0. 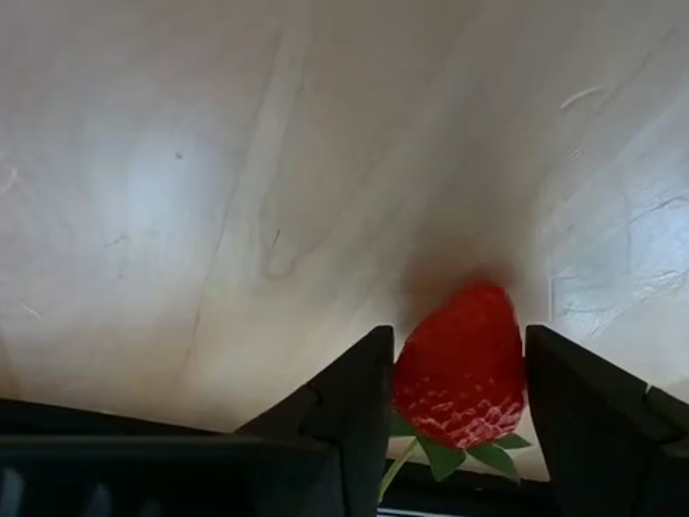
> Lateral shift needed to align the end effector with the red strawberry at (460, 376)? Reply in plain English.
For the fingers to line up with the red strawberry at (460, 376), the hand should shift 0.2 cm right.
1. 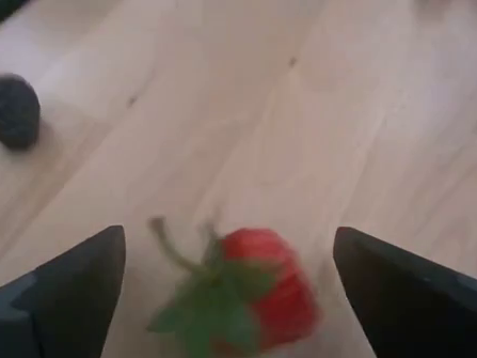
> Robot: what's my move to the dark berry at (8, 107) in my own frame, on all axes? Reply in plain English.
For the tool tip to get to the dark berry at (8, 107), move it 7.7 cm left, 4.1 cm up and 3.0 cm forward.
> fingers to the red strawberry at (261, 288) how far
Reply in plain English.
The red strawberry at (261, 288) sits 2.2 cm from the gripper's fingertips.
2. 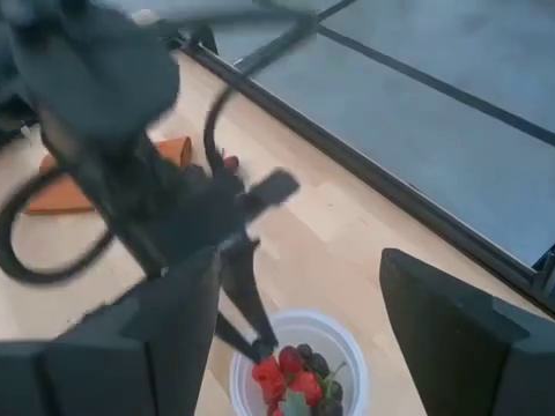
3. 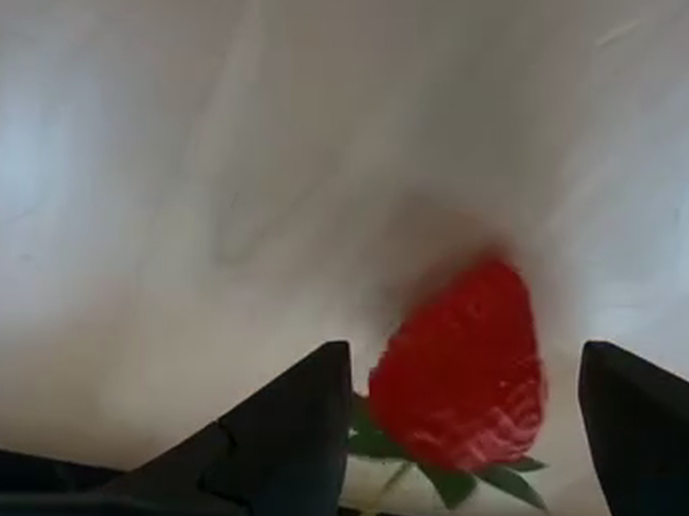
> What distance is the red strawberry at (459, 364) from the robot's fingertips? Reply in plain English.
The distance from the fingertips to the red strawberry at (459, 364) is 0.5 cm.
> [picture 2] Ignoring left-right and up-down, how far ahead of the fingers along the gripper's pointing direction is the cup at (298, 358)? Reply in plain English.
Along where the gripper points, the separation between its tips and the cup at (298, 358) is 15.9 cm.
